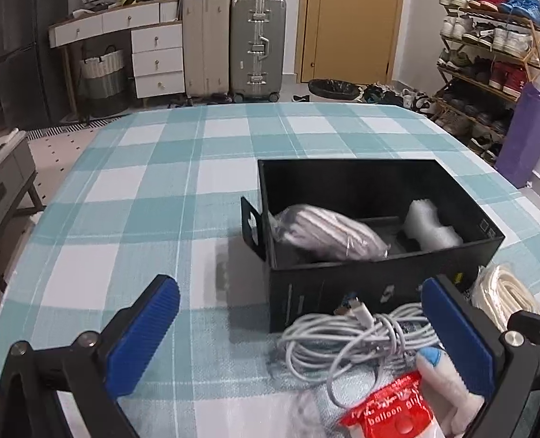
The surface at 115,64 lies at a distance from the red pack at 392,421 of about 213.7cm.
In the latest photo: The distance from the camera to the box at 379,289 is 17.3cm.
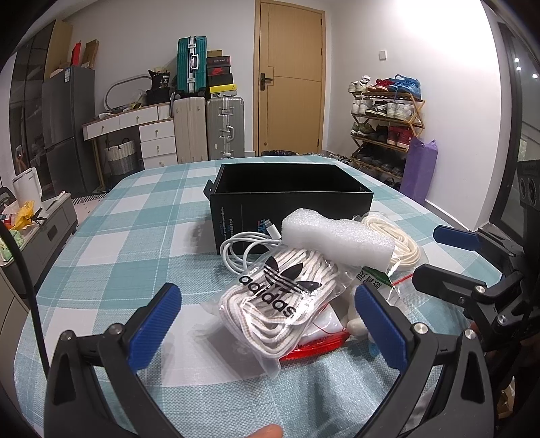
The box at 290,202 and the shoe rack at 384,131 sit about 167.3cm from each other.
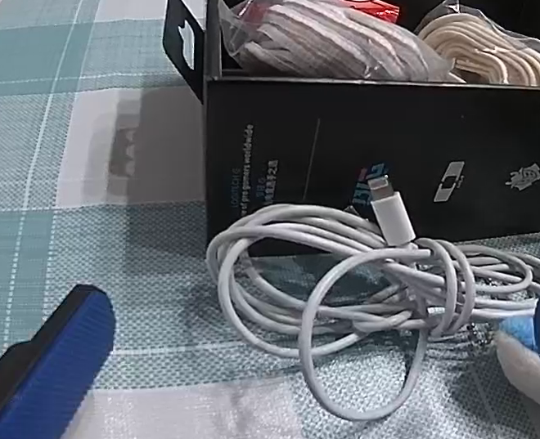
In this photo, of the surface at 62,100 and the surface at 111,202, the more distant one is the surface at 62,100.
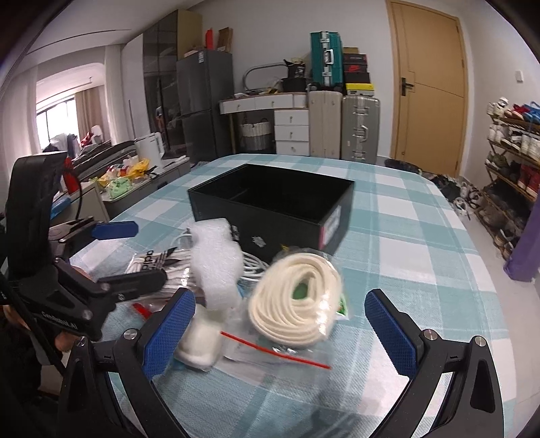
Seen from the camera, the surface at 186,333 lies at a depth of 12.9cm.
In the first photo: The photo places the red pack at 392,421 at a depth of 12.3cm.
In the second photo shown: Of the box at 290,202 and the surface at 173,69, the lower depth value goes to the box at 290,202.
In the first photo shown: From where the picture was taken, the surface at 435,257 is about 16.1cm away.
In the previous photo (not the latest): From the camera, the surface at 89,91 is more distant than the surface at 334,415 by 9.7cm.
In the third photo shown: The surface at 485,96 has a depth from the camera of 13.2cm.
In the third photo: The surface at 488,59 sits 19.9cm from the camera.
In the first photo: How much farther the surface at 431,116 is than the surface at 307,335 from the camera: 150.4cm.
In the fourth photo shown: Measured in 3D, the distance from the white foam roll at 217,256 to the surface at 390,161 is 134.9cm.
